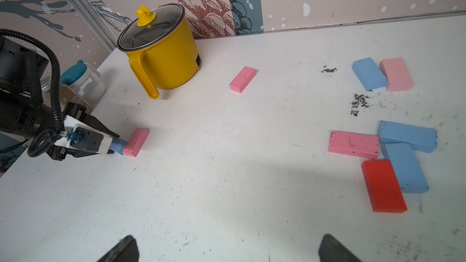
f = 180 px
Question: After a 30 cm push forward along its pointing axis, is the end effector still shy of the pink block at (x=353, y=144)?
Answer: no

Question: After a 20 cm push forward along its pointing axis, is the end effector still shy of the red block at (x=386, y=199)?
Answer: no

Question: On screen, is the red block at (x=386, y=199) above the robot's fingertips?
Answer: Yes.

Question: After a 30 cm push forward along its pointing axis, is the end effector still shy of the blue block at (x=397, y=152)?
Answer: no

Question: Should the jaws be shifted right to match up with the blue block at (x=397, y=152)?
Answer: yes

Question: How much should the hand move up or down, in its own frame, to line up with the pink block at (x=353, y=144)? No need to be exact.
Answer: You'd move 4 cm down.

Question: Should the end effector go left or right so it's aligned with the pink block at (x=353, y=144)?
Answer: That's right.

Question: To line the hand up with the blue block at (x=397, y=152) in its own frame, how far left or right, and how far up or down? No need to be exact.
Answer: Go 22 cm right and 4 cm down.

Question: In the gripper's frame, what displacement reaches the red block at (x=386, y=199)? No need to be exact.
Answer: Go 19 cm right, 7 cm down and 11 cm forward.

